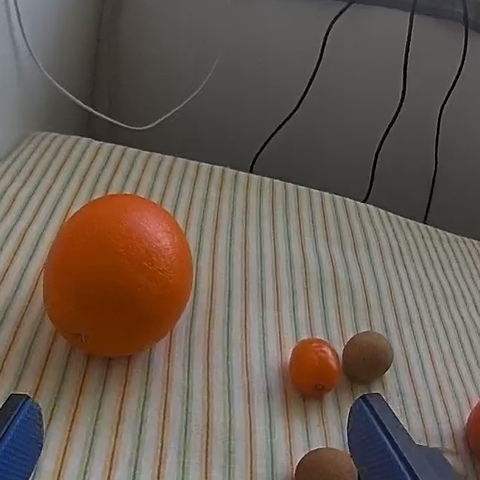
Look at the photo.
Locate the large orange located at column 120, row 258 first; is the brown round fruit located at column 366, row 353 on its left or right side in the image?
Right.
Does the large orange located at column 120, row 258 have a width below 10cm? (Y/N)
Y.
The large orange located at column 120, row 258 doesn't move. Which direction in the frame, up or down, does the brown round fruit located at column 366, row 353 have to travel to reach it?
Up.
